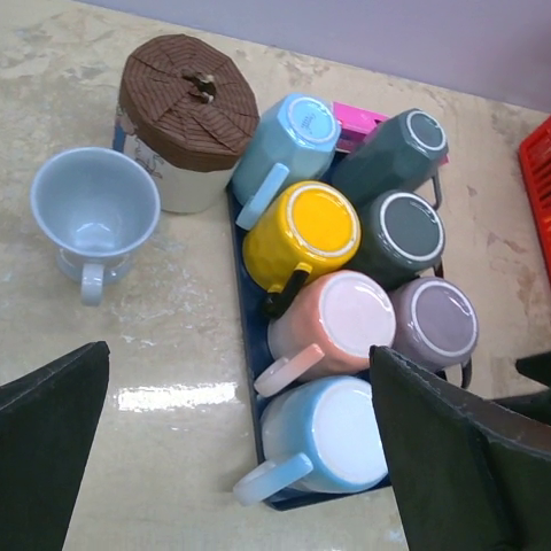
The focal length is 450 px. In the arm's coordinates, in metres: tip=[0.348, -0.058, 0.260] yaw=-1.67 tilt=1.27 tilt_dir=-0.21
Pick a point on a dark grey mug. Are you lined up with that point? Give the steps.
Dark grey mug: at (401, 154)
Going straight down, the gripper lands at: (149, 423)
Offset right in the image ≈ 0.203 m
Offset up in the image ≈ 0.243 m
Image right, in the arm's axes = (cos(yaw), sin(yaw)) = (cos(-1.67), sin(-1.67)) = (-0.099, -0.995)
Image up, in the arm's axes = (-sin(yaw), cos(yaw)) = (0.995, -0.099)
Move = offset right × image right + offset up × image up = 0.203 × (-0.099, -0.995) + 0.243 × (0.995, -0.099) = (0.222, -0.226) m
Goal = tip + move = (0.348, -0.058) + (0.222, -0.226) = (0.570, -0.284) m
Length of the move = √(0.222² + (-0.226)²) = 0.317 m
Lined up (within 0.02 m)? 0.317 ≥ 0.02, so no
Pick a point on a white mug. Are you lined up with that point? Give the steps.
White mug: at (95, 201)
Going straight down, the gripper lands at: (149, 423)
Offset right in the image ≈ -0.063 m
Offset up in the image ≈ 0.160 m
Image right, in the arm's axes = (cos(yaw), sin(yaw)) = (cos(-1.67), sin(-1.67)) = (-0.099, -0.995)
Image up, in the arm's axes = (-sin(yaw), cos(yaw)) = (0.995, -0.099)
Move = offset right × image right + offset up × image up = -0.063 × (-0.099, -0.995) + 0.160 × (0.995, -0.099) = (0.165, 0.047) m
Goal = tip + move = (0.348, -0.058) + (0.165, 0.047) = (0.513, -0.011) m
Length of the move = √(0.165² + 0.047²) = 0.172 m
Lined up (within 0.02 m)? 0.172 ≥ 0.02, so no
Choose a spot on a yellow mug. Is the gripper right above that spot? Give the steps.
Yellow mug: at (304, 238)
Going straight down, the gripper lands at: (149, 423)
Offset right in the image ≈ 0.104 m
Offset up in the image ≈ 0.143 m
Image right, in the arm's axes = (cos(yaw), sin(yaw)) = (cos(-1.67), sin(-1.67)) = (-0.099, -0.995)
Image up, in the arm's axes = (-sin(yaw), cos(yaw)) = (0.995, -0.099)
Move = offset right × image right + offset up × image up = 0.104 × (-0.099, -0.995) + 0.143 × (0.995, -0.099) = (0.132, -0.118) m
Goal = tip + move = (0.348, -0.058) + (0.132, -0.118) = (0.480, -0.176) m
Length of the move = √(0.132² + (-0.118)²) = 0.177 m
Lined up (within 0.02 m)? 0.177 ≥ 0.02, so no
